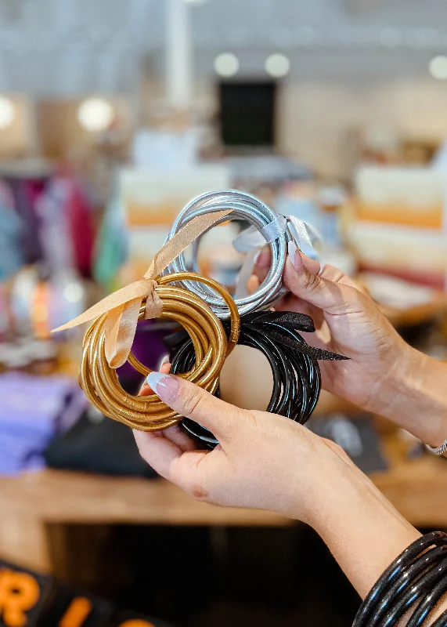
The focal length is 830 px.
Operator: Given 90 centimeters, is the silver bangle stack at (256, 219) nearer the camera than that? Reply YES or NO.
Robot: YES.
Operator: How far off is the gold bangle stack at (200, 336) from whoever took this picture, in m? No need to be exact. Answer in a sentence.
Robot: In camera coordinates, the gold bangle stack at (200, 336) has a depth of 0.45 meters.
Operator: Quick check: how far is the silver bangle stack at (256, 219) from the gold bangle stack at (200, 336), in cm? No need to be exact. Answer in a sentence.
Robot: Measured in 3D, the distance from the silver bangle stack at (256, 219) to the gold bangle stack at (200, 336) is 7 centimeters.
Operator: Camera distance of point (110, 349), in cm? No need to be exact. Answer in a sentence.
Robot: Seen from the camera, point (110, 349) lies at a depth of 43 centimeters.
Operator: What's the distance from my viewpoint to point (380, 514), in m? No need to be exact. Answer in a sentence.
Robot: Point (380, 514) lies at roughly 0.44 meters from the camera.
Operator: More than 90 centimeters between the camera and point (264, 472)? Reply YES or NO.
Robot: NO.
